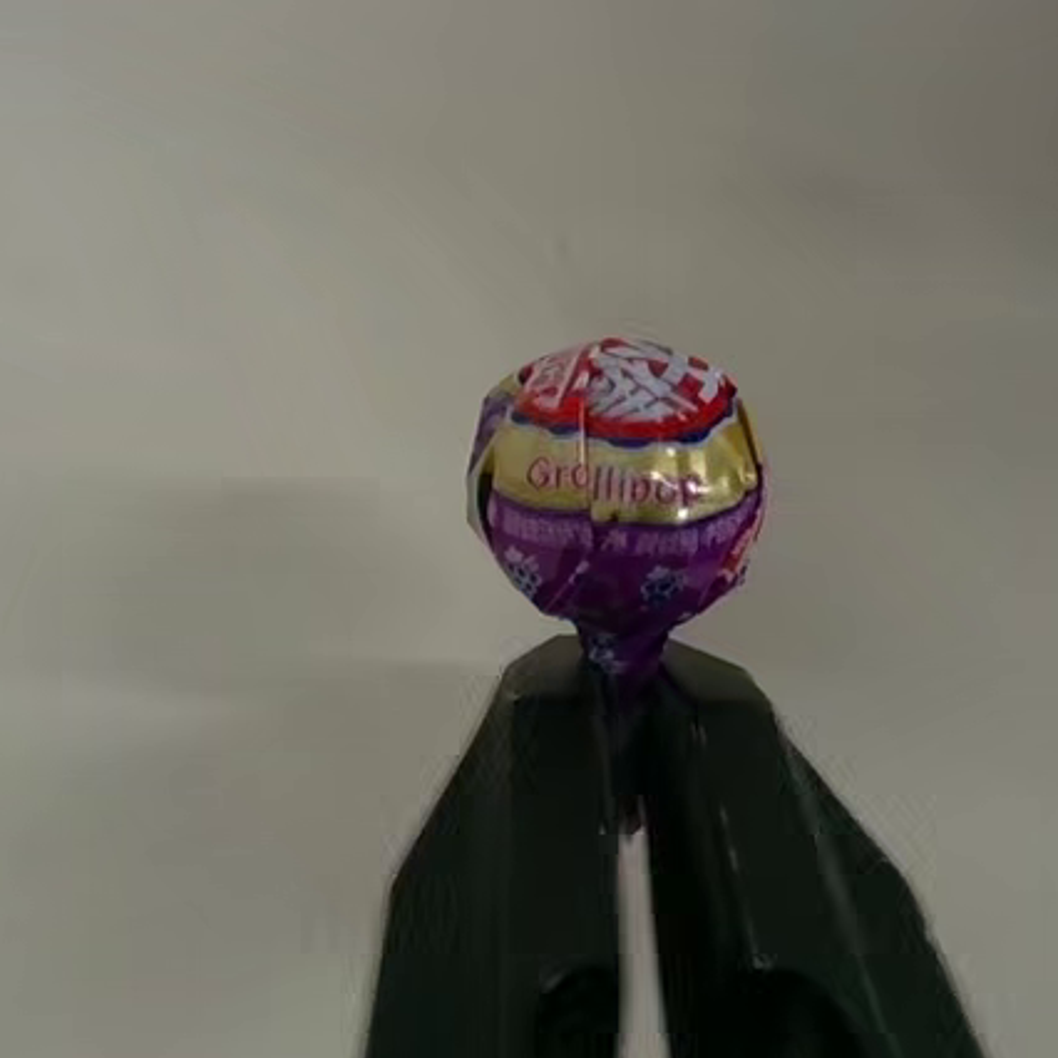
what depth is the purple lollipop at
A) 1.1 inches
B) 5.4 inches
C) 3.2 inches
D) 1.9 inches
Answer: C) 3.2 inches
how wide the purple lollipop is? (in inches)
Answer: 1.1 inches.
